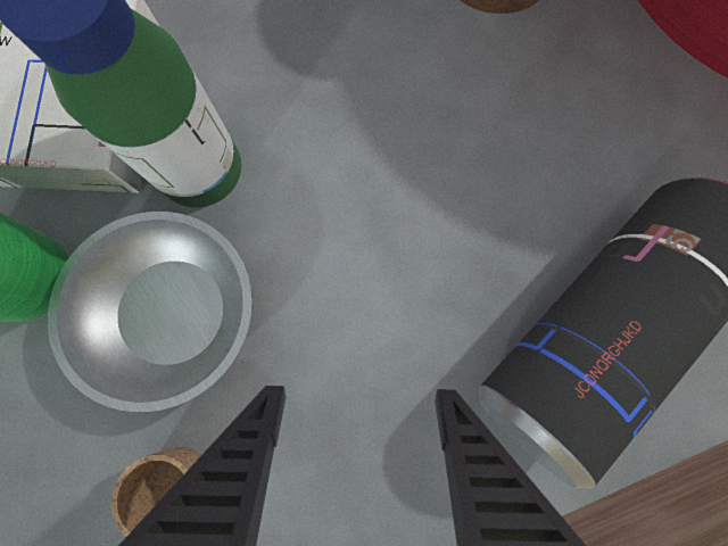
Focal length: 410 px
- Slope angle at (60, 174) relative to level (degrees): 90
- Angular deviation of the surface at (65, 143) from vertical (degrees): 90
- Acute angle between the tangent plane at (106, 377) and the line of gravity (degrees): 34
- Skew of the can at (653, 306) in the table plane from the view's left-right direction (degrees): 45
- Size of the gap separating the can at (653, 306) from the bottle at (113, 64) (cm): 15
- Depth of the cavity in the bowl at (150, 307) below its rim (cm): 2
